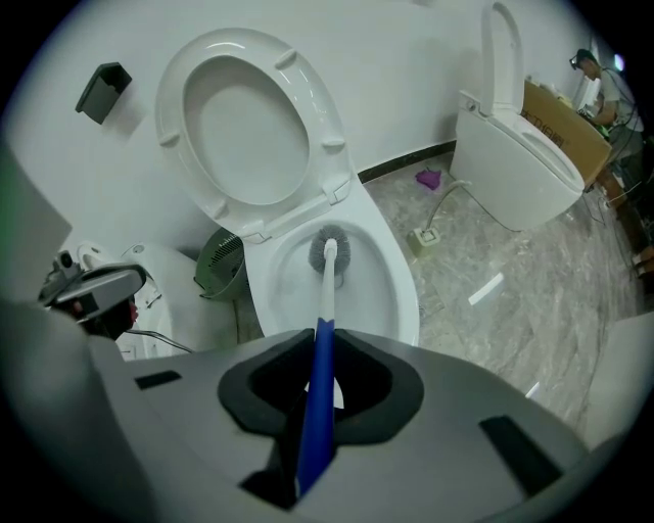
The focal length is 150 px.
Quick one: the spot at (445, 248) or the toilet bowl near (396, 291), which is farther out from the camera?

spot at (445, 248)

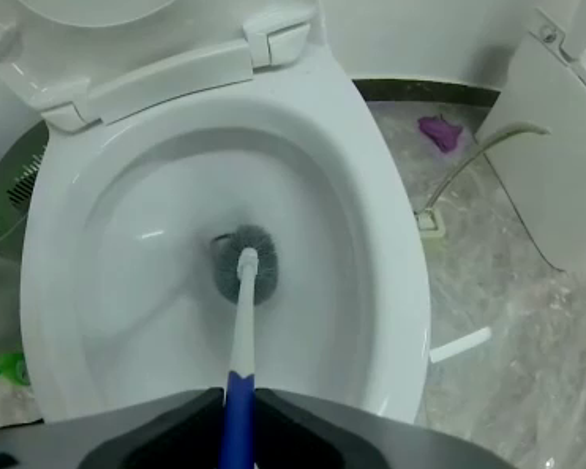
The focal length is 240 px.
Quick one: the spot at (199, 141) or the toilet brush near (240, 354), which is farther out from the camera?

spot at (199, 141)

